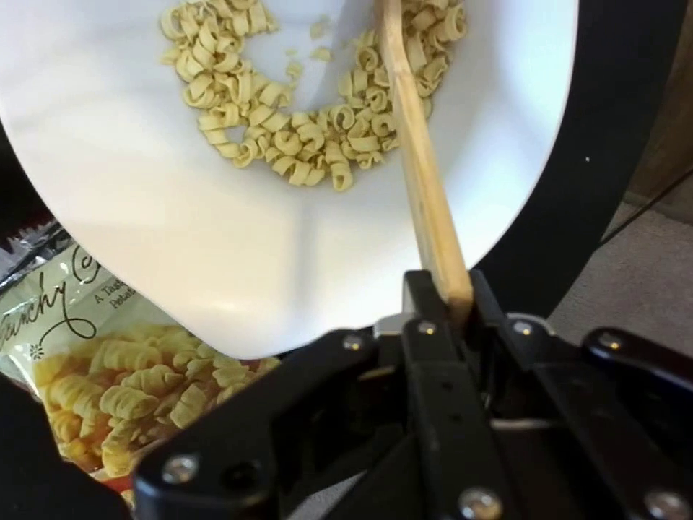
> So how far away from us is the spot at pixel x=182, y=350 in this picture? No need to be exact.
Somewhere near 0.45 m.
> Tell me the distance from the camera to the spot at pixel x=34, y=308. No need to be exact.
Looks like 0.41 m.
> what depth is the spot at pixel x=606, y=175 at
No need to be exact.
Its depth is about 0.44 m.
> How far do you reckon the spot at pixel x=182, y=350 is from the spot at pixel x=556, y=422? No need to be exact.
About 0.40 m apart.
